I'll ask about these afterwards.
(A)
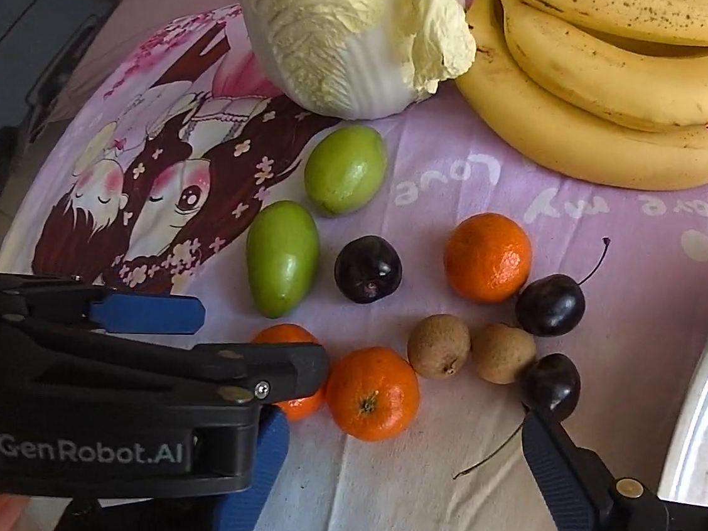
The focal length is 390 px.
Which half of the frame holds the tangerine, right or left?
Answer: right
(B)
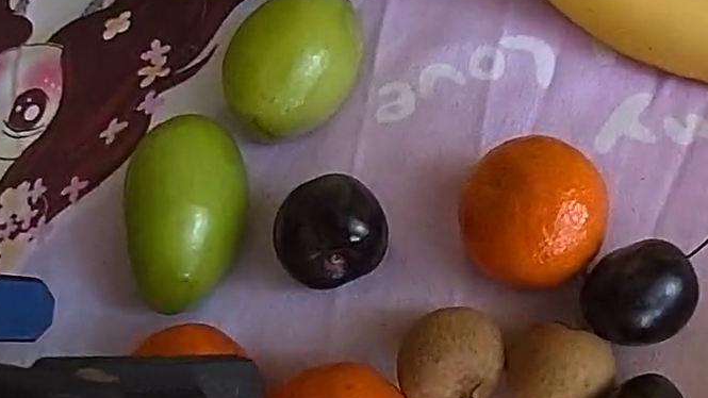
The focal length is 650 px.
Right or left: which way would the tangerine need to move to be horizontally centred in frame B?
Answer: left
